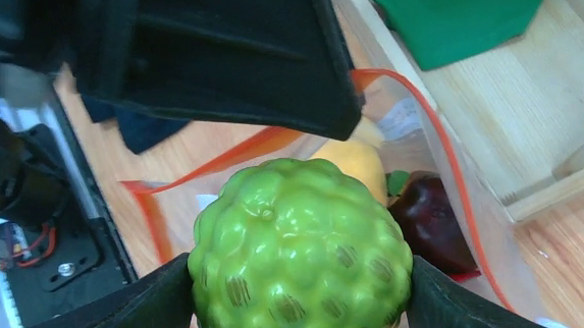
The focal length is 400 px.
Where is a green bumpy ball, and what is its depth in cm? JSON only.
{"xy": [301, 267], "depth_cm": 10.9}
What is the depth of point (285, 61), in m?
0.12
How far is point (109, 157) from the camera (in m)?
0.46
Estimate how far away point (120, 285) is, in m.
0.41
